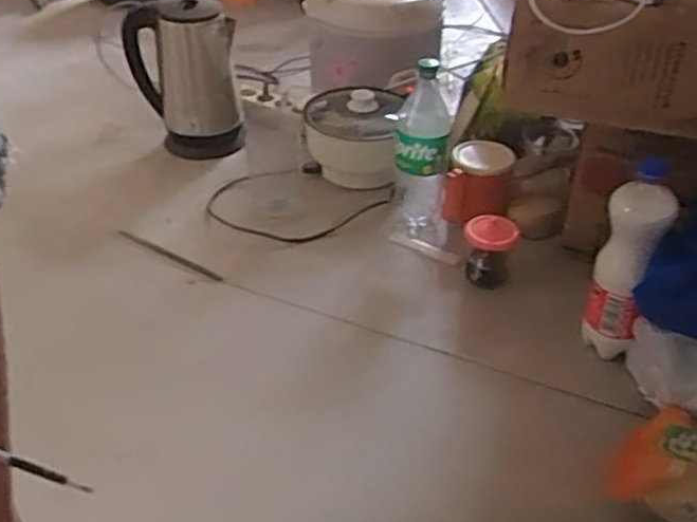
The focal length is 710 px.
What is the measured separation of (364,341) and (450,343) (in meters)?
0.12

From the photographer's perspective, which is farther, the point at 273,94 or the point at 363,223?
the point at 273,94

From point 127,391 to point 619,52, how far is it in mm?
805

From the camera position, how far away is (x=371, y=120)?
1.23 m

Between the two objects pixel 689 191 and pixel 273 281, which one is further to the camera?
pixel 273 281

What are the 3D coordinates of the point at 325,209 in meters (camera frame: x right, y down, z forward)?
(-0.040, -0.088, 1.235)

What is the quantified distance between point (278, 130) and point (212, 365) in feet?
1.31

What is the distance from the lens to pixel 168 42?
1.26 meters

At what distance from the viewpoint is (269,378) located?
3.185 ft

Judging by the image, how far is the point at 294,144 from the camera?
1158 mm

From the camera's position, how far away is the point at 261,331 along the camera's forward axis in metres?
1.01

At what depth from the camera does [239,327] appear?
40.35 inches

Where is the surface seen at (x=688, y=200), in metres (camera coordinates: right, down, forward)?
(0.420, -0.075, 0.863)

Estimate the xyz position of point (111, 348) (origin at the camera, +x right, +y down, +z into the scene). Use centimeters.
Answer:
(-34.1, 12.6, 103.7)

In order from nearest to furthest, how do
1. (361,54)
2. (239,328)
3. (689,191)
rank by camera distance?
(689,191) → (239,328) → (361,54)

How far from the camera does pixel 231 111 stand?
1.34 m

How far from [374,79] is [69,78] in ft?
3.10

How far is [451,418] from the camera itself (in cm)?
85.8

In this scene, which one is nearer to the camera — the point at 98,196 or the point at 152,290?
the point at 152,290

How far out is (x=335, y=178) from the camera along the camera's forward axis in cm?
124.0

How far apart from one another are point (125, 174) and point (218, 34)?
294 mm

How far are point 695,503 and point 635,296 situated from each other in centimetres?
23.9

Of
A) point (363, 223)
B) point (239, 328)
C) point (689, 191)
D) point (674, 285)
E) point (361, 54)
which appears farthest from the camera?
point (361, 54)
